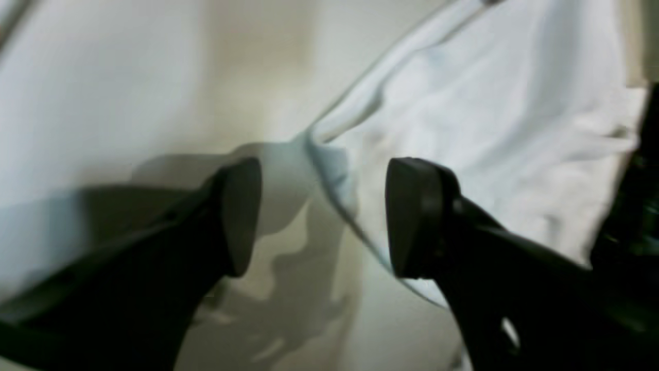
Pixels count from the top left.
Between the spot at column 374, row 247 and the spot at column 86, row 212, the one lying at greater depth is the spot at column 374, row 247.
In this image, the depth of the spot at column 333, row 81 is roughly 12.3 cm.
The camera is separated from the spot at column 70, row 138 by 8.0 cm.
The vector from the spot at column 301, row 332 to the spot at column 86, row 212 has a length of 11.5 cm.
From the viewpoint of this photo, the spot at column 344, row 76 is 12.6 cm away.
